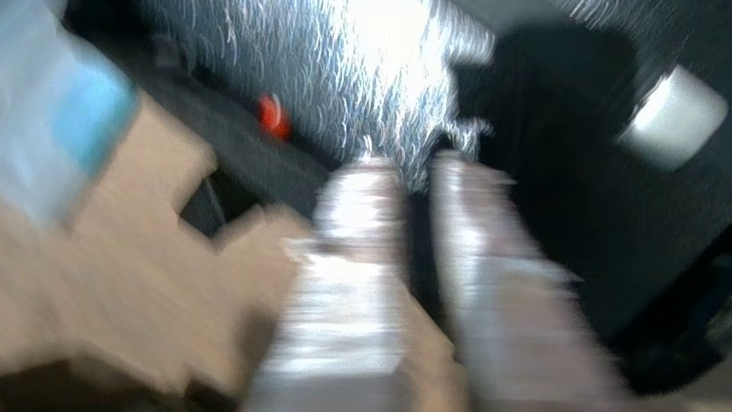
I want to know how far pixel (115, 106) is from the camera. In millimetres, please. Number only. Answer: 414
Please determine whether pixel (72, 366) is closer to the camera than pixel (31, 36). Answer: No.
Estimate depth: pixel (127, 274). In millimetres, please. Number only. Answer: 458
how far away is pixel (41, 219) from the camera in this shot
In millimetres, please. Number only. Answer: 440
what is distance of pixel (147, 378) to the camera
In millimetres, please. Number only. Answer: 478
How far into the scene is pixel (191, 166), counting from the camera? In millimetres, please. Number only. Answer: 425
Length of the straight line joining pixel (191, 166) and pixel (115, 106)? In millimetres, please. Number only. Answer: 69
